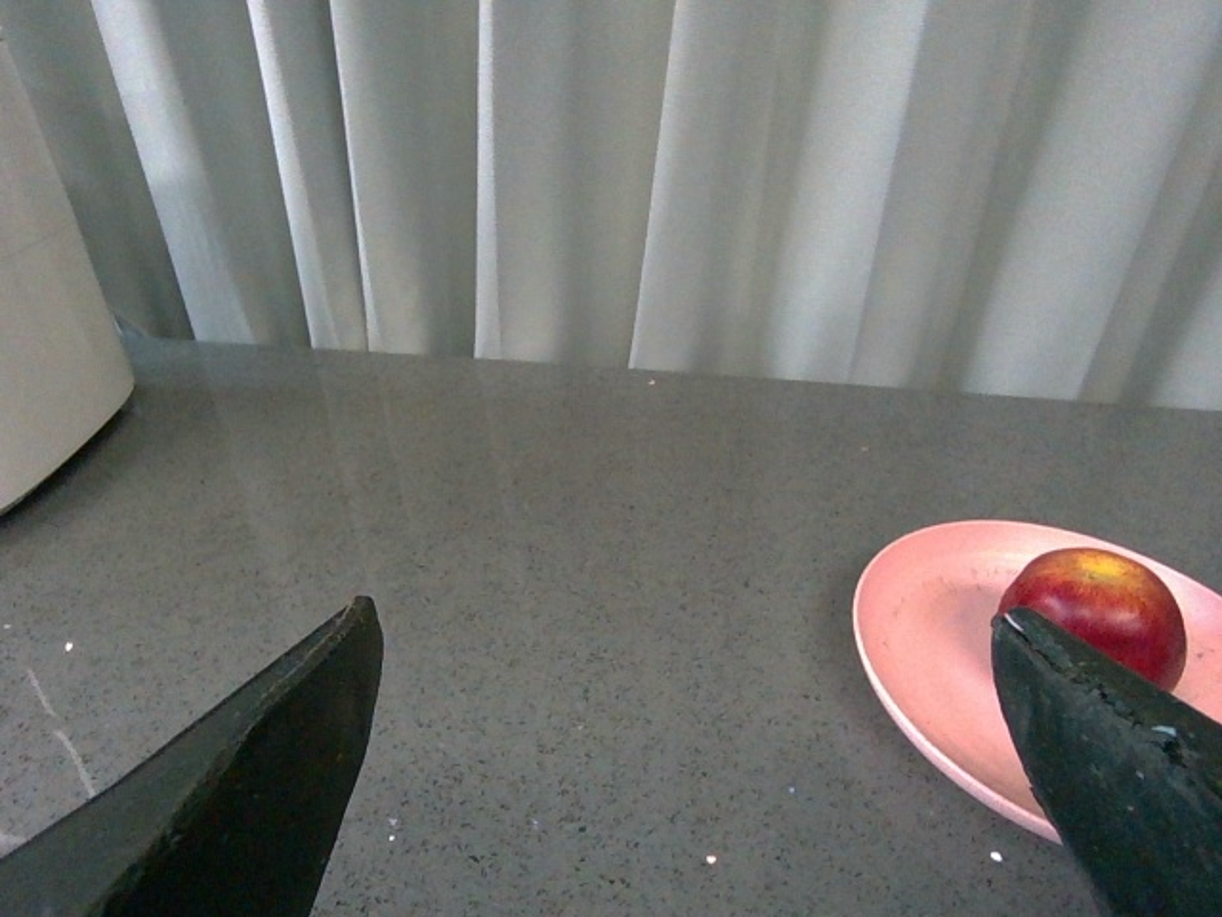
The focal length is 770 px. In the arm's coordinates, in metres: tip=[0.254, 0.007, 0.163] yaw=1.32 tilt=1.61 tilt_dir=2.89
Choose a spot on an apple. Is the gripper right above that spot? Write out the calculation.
Apple: at (1093, 604)
Where the gripper would land: below the image
Error right in the image ≈ 0.228 m
Error up in the image ≈ 0.210 m
Image right, in the arm's axes = (cos(yaw), sin(yaw)) = (cos(1.32), sin(1.32)) = (0.248, 0.969)
Image up, in the arm's axes = (-sin(yaw), cos(yaw)) = (-0.969, 0.248)
Move = error right · image right + error up · image up = 0.228 · (0.248, 0.969) + 0.210 · (-0.969, 0.248) = (-0.147, 0.273) m
Goal = tip + move = (0.254, 0.007) + (-0.147, 0.273) = (0.107, 0.280) m
Distance to move = √((-0.147)² + 0.273²) = 0.310 m
Lined up (within 0.02 m)? 0.310 ≥ 0.02, so no
